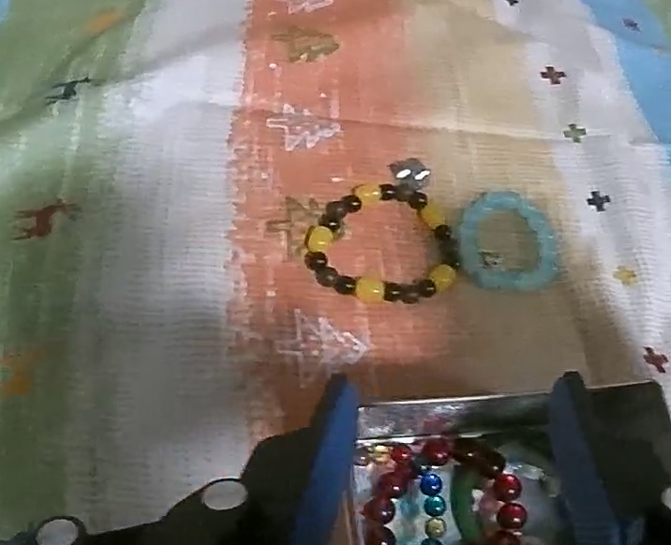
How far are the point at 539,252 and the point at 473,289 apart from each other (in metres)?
0.054

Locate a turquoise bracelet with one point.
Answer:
[510, 278]

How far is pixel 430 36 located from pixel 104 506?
1.197 ft

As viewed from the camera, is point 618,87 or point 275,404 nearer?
point 275,404

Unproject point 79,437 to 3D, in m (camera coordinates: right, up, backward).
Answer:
(-0.113, -0.070, -0.225)

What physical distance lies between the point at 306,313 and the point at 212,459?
0.275 ft

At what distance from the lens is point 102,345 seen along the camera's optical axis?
9.80 inches

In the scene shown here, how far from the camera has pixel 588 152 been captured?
1.207 feet

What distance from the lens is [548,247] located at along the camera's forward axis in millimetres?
324

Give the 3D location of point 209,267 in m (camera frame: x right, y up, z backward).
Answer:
(-0.062, 0.002, -0.279)

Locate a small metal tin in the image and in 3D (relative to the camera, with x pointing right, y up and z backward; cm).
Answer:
(500, 407), at (6.3, -5.4, -21.5)

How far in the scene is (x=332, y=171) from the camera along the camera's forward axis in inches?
12.69

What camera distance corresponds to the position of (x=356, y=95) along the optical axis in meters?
0.353

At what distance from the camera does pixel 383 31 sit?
385 millimetres

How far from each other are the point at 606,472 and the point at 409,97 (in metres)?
0.319

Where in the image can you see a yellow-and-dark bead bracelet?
[316,241]

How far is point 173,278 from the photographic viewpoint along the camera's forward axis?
272 mm

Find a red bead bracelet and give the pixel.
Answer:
(391, 507)

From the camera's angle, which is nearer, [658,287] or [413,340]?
[413,340]

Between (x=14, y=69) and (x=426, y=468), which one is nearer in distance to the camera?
(x=426, y=468)

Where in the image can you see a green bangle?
(463, 497)

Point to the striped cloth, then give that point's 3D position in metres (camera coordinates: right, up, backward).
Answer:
[67,99], at (-0.160, 0.096, -0.300)

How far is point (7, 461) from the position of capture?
0.697 feet
